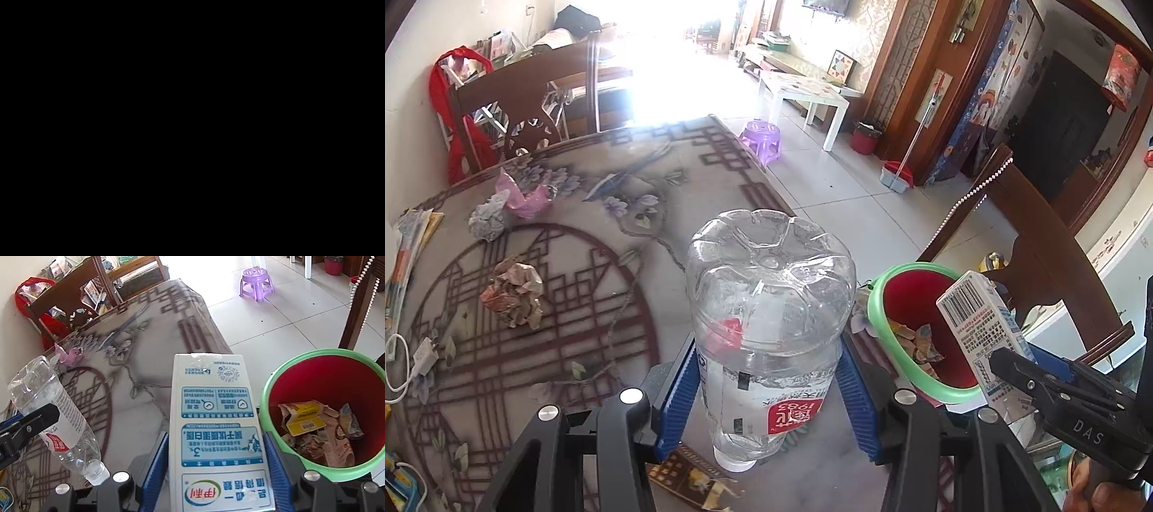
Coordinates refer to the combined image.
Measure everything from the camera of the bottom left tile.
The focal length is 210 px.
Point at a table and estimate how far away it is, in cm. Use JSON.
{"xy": [136, 361], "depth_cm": 43.4}
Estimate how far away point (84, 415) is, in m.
0.38
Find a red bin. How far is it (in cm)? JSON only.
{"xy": [331, 377], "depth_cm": 38.8}
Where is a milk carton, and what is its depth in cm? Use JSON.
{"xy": [217, 432], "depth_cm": 11.3}
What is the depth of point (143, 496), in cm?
6.9
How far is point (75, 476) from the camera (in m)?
0.30
